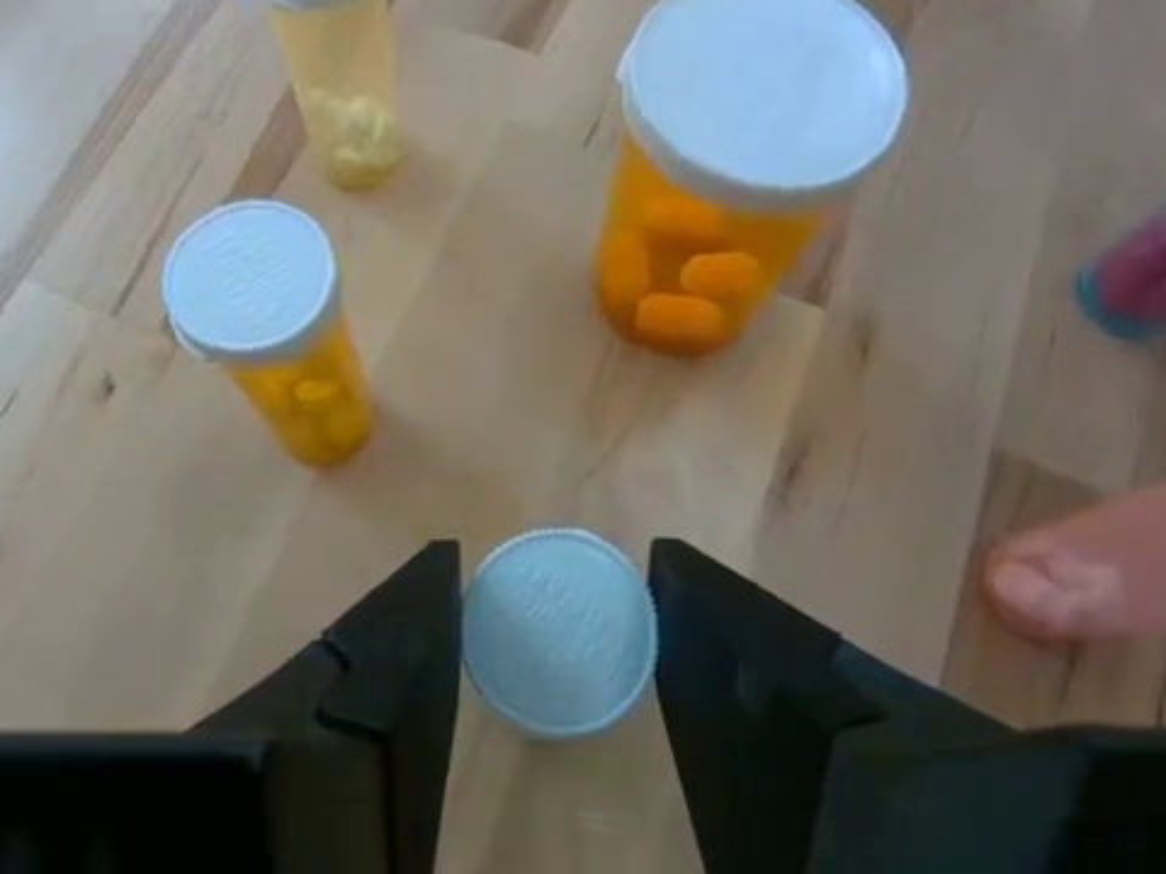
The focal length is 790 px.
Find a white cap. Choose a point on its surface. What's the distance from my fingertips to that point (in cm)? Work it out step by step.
Where the fingertips would meet: at (564, 580), depth ≈ 11.0 cm
White cap: at (763, 81), depth ≈ 12.8 cm
Ahead = object depth - fingertip depth = 12.8 - 11.0 = 1.8 cm
Right of the fingertips ≈ 3.4 cm
Down from the fingertips ≈ -7.8 cm
Straight-line distance = sqrt(ahead^2 + right^2 + down^2) = sqrt(1.8^2 + 3.4^2 + (-7.8)^2) = 8.7 cm
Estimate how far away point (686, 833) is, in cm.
15.5
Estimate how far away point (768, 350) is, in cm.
18.7
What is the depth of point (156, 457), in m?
0.178
